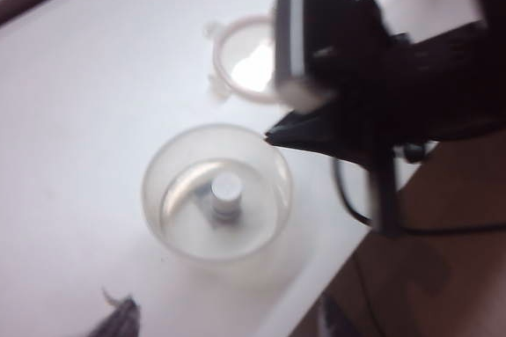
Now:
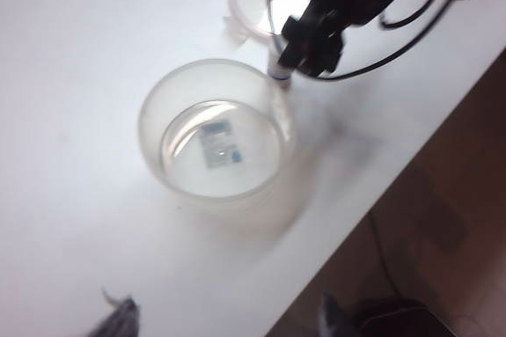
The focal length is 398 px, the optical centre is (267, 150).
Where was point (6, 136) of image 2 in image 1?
[4, 201]
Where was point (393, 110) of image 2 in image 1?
hidden
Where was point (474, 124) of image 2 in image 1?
[451, 165]
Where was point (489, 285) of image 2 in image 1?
[475, 326]
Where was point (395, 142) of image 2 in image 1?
hidden
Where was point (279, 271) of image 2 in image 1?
[279, 333]
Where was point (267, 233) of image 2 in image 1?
[266, 294]
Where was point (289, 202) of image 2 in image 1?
[286, 261]
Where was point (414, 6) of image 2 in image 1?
hidden
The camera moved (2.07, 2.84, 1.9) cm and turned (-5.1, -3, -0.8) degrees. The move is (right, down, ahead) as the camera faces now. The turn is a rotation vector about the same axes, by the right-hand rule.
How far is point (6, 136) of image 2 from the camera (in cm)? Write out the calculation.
Match in image 1: (4, 201)
Lens distortion: small
Corrected for the turn = (4, 201) rotated by (5.1, 3, 0.8) degrees = (34, 161)
Disparity in x = 34 - 6 = 28 px
Pixels from centre = 34 - 267 = -233 px
Depth = (focal length × move right - pixels from centre × move ahead) / disparity = (398 × 2.07 - (-233) × 1.9) / 28 = (823.86 - (-442.7)) / 28 = 1266.56 / 28 = 45.2 cm
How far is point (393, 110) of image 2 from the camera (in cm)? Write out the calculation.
Match in image 1: hidden, so can't triangulate
Depth by eye ≈ 49.6 cm
